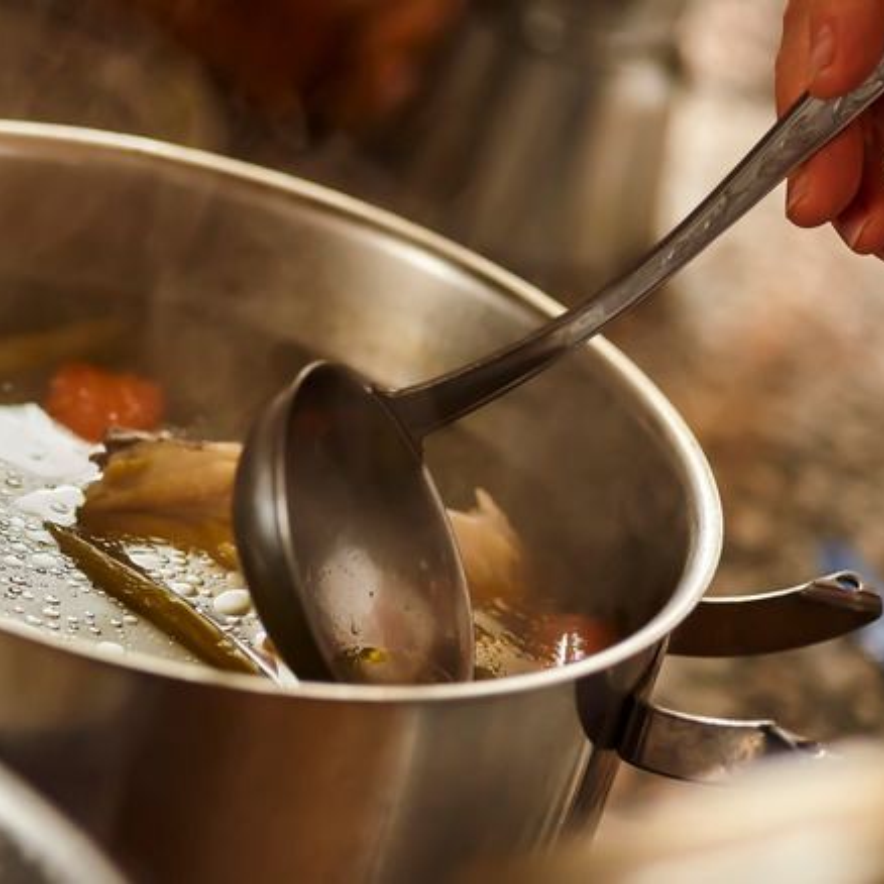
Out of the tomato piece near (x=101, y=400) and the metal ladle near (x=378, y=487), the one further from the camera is the tomato piece.
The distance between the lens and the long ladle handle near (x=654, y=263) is 47 cm.
